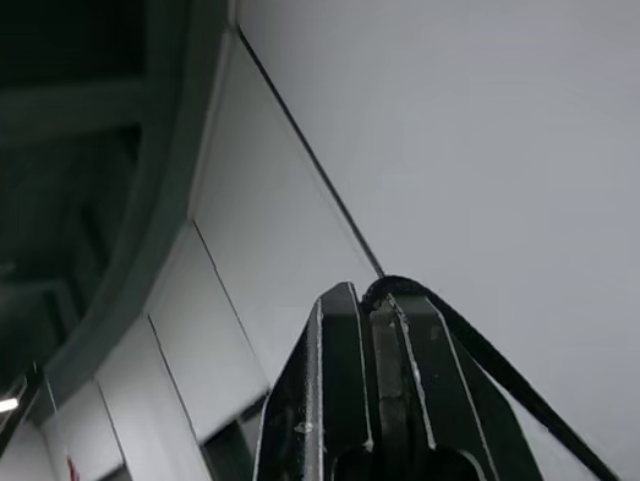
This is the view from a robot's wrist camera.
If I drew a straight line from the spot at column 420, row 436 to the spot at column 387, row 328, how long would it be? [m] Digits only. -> 0.02
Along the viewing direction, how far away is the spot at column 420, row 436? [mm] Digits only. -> 61
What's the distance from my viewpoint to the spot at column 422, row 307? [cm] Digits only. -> 8
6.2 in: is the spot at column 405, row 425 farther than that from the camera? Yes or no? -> no
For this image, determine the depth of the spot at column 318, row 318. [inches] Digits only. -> 3
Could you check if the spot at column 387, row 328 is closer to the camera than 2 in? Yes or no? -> no
